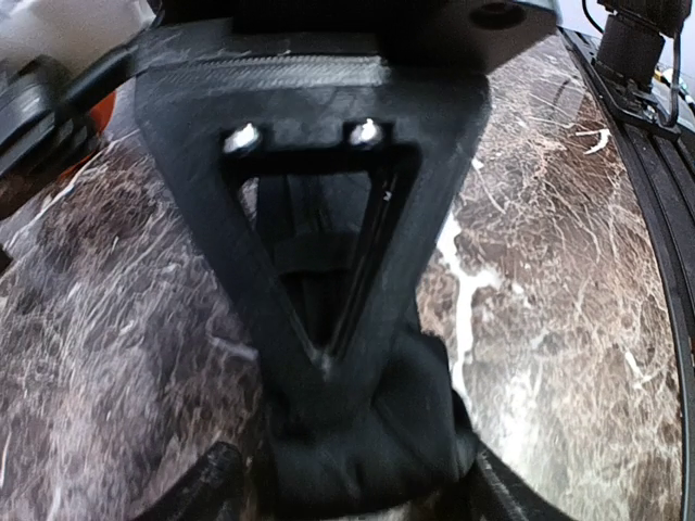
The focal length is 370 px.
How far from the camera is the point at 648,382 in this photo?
0.334ft

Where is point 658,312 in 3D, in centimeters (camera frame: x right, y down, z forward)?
(14.0, 2.2, 12.0)

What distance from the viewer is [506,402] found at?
0.105 metres

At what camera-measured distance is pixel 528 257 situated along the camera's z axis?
0.464 ft

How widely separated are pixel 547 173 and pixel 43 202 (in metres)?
0.298

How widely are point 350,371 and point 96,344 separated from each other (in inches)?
4.21

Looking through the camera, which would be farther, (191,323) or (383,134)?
(191,323)

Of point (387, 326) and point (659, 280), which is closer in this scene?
point (387, 326)

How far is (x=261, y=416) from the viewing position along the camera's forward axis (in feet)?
0.349

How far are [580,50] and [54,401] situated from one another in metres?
0.523

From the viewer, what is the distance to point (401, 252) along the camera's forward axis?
2.74 inches

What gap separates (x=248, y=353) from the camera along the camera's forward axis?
0.120m

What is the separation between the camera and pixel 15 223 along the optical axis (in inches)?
6.72

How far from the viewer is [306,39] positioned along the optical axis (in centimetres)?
5.4

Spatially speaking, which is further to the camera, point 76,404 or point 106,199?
point 106,199

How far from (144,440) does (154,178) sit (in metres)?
0.138

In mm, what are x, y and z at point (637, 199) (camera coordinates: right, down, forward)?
(173, -36, 165)

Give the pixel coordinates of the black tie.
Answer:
[369, 449]
